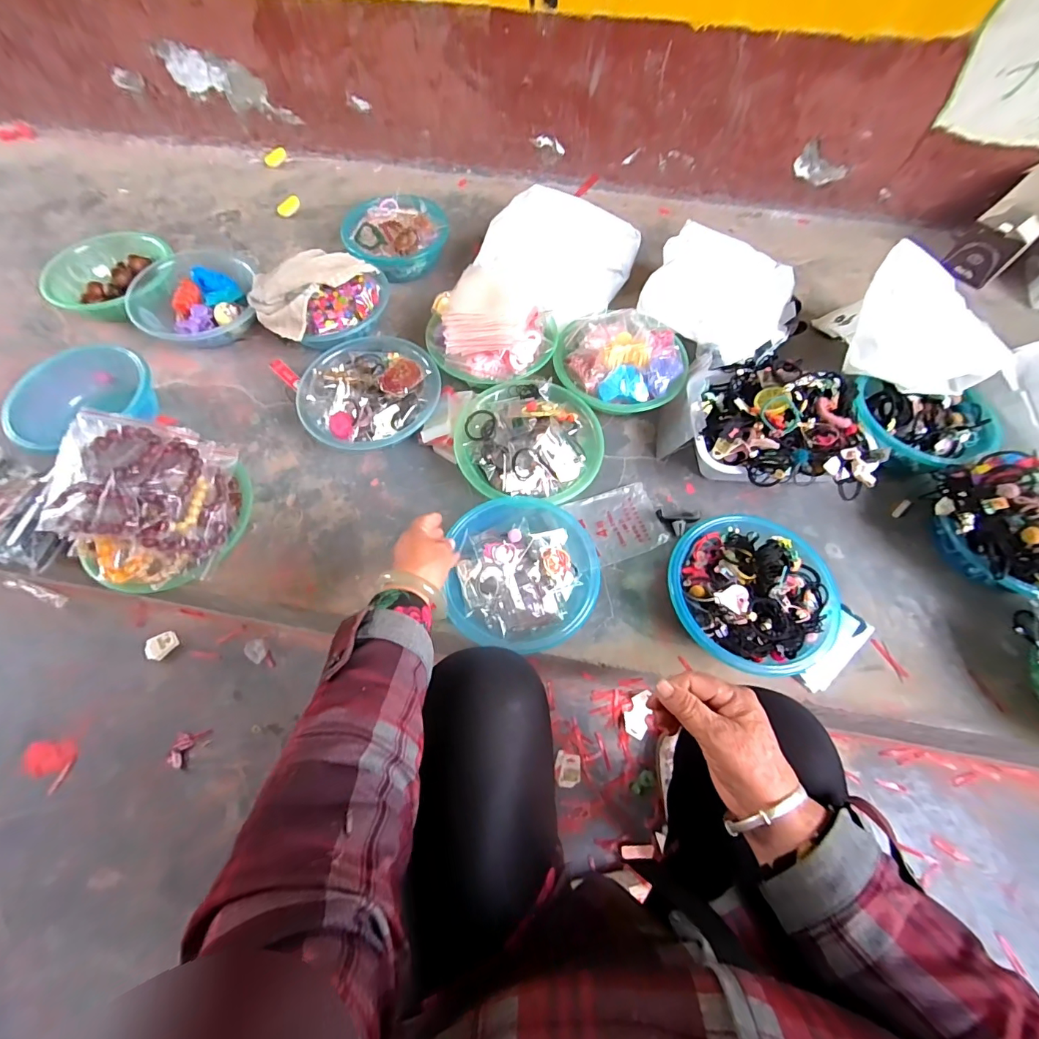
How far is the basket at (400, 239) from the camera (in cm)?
98.8
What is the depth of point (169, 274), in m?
0.84
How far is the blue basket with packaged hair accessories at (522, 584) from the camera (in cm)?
65.8
